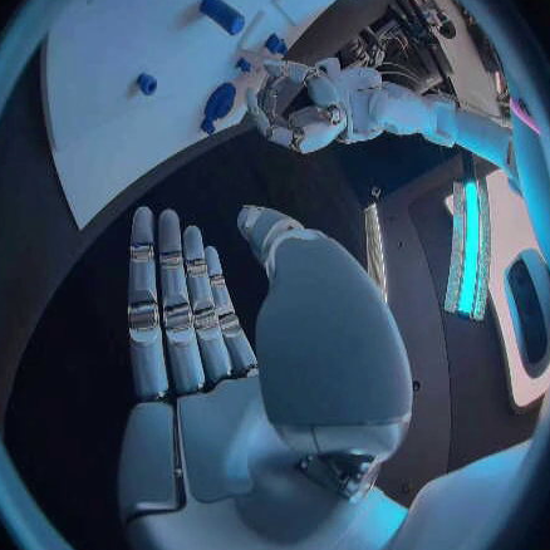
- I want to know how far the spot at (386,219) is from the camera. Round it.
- 249cm
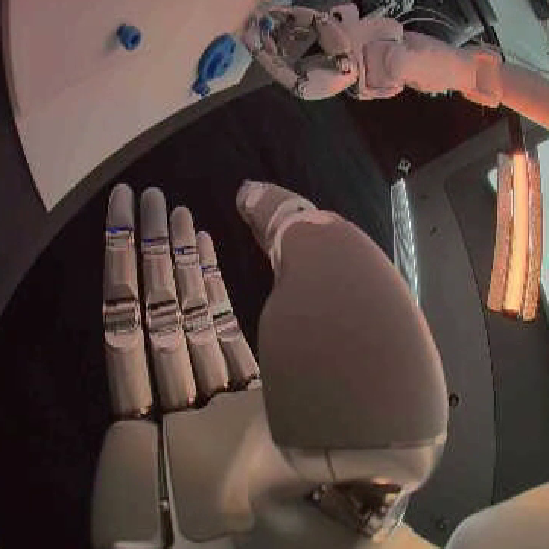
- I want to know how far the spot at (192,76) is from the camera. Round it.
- 21cm
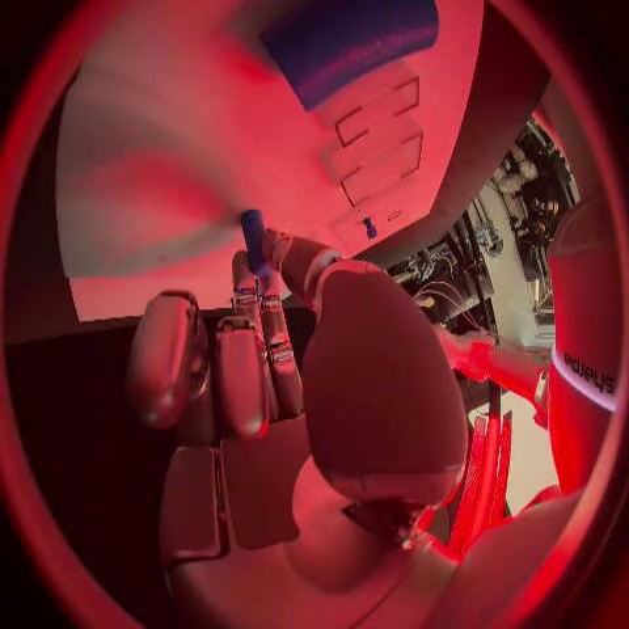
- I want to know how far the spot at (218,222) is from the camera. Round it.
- 12cm
